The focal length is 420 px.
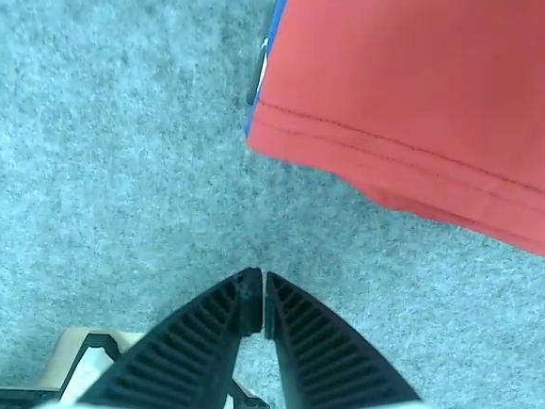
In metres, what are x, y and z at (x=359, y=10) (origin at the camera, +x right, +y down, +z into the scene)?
(0.028, -0.062, 0.137)

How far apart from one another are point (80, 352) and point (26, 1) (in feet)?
0.647

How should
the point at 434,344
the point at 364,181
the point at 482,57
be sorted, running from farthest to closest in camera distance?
the point at 434,344, the point at 364,181, the point at 482,57

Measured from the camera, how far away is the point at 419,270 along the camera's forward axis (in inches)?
9.01

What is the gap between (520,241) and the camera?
0.516 ft

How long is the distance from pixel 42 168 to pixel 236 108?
104 millimetres

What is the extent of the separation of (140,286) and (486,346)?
0.206 metres

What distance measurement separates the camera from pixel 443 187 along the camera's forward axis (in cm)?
15.4

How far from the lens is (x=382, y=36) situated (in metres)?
0.139

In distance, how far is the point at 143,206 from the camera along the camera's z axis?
22.3 centimetres

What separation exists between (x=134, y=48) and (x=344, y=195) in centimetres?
11.8

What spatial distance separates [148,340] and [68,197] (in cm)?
15.2

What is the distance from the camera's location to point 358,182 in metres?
0.163

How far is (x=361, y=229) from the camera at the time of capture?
0.722 ft

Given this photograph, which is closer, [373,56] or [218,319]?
[218,319]

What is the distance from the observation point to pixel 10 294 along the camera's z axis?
0.834ft

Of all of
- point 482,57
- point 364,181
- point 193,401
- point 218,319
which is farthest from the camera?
point 364,181

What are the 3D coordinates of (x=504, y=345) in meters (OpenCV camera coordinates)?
(0.138, 0.084, 0.246)

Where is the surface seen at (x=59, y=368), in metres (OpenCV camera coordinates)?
(-0.137, 0.106, 0.279)

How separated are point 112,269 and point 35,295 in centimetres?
5.3

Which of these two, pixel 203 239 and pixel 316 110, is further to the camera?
pixel 203 239

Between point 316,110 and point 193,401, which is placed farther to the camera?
point 316,110

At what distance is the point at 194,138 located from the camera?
0.674ft
